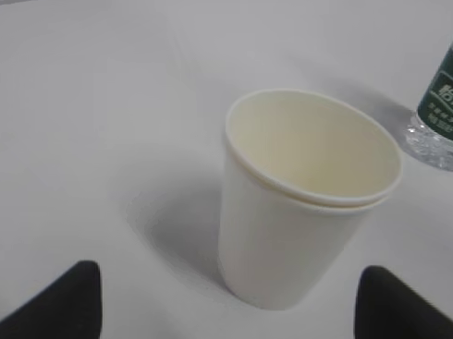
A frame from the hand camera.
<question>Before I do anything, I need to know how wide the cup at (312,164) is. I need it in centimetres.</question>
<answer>6.2</answer>
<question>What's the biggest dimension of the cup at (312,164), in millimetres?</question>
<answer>95</answer>
